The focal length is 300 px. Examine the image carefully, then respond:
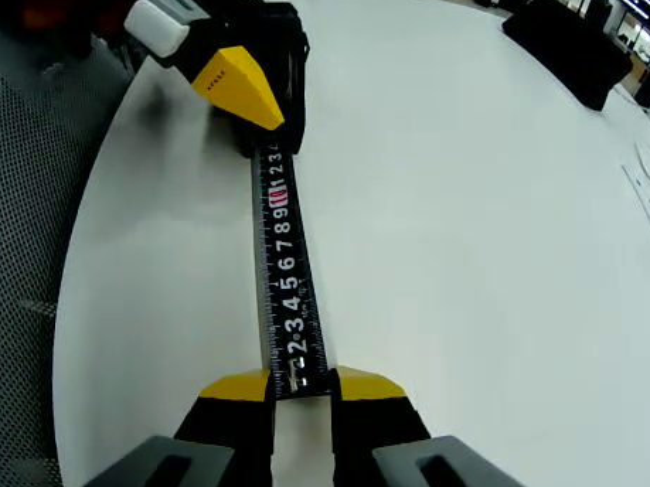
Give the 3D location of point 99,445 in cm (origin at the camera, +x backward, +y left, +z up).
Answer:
(-9.4, 11.0, -10.7)

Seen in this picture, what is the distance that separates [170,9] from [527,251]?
24.4 cm

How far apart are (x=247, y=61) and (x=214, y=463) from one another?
0.523ft

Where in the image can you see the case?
[281,60]

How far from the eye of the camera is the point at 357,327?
0.451ft

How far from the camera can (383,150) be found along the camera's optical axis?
190mm

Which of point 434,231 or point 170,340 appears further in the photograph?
point 434,231

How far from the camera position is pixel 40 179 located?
14.3 cm

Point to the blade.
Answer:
[285, 265]

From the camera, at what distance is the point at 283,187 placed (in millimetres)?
157

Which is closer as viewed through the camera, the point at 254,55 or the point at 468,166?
the point at 254,55

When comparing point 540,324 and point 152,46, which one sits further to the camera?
point 540,324

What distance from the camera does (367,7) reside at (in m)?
0.333

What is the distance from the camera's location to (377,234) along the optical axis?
0.528 feet

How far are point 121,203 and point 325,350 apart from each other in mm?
154

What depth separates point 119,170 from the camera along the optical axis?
0.173 metres

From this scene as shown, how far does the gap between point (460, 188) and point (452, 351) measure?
103 millimetres

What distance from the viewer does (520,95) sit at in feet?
0.842

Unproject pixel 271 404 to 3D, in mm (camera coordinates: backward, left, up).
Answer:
(-93, 17, -57)
